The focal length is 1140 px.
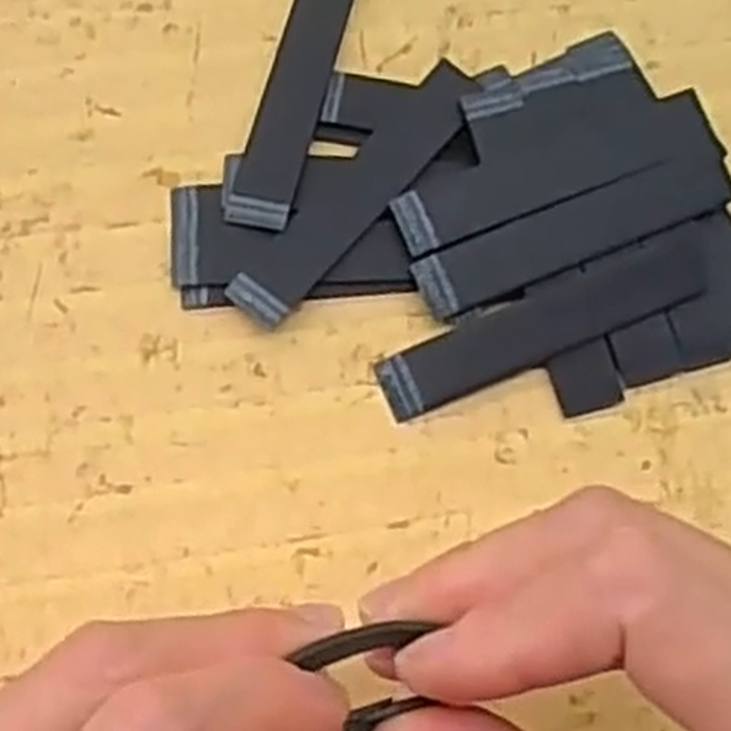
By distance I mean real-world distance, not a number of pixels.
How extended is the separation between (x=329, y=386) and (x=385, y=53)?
0.337 ft

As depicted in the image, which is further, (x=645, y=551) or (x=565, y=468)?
(x=565, y=468)

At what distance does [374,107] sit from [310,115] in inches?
0.73

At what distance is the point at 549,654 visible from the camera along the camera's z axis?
0.187 m

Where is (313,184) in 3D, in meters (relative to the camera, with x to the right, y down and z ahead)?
(-0.014, -0.050, 0.312)

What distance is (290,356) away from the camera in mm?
305

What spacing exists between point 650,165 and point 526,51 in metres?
0.053

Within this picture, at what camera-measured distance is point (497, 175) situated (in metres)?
0.310

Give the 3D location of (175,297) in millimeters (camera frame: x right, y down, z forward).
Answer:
(-51, -18, 306)

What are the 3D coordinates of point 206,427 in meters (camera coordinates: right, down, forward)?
(-0.042, 0.016, 0.298)

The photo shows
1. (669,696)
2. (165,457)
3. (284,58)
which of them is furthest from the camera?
(284,58)

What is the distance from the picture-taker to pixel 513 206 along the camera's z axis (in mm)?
308

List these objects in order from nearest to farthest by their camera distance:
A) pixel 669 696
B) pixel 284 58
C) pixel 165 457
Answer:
pixel 669 696
pixel 165 457
pixel 284 58

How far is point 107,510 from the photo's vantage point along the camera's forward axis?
0.951 feet

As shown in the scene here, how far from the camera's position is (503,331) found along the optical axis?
0.306m

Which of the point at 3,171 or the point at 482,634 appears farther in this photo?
the point at 3,171

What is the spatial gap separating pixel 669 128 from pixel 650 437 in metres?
0.087

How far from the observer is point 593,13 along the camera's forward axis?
34.0 cm

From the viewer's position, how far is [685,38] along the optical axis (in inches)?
13.40

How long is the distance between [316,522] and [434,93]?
0.124 m

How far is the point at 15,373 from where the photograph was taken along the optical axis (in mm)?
298

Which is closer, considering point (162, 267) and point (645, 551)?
point (645, 551)

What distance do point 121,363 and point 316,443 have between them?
0.056 meters
